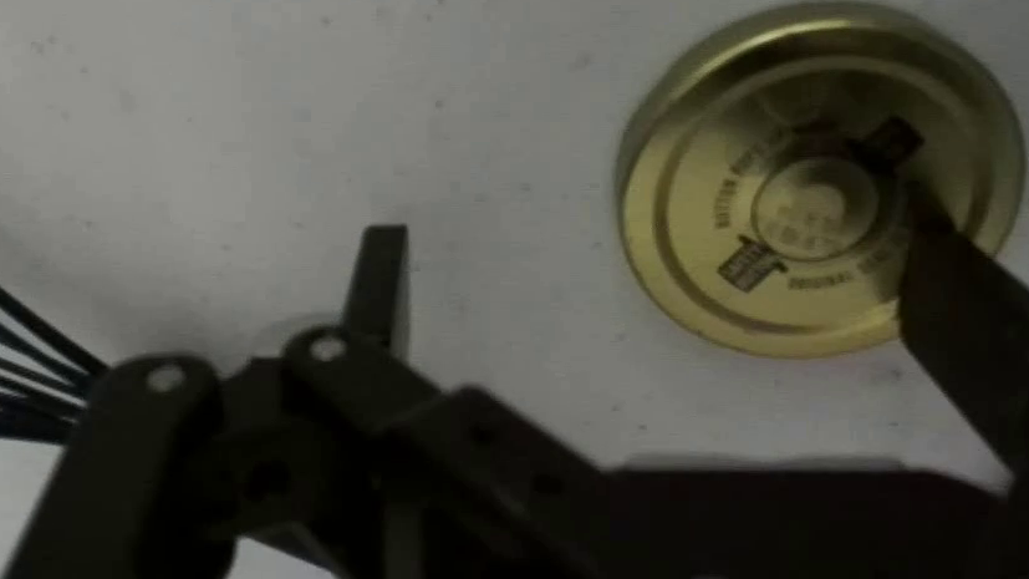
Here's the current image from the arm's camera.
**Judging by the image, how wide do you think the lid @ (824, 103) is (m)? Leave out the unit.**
0.065

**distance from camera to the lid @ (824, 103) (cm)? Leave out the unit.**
14.5

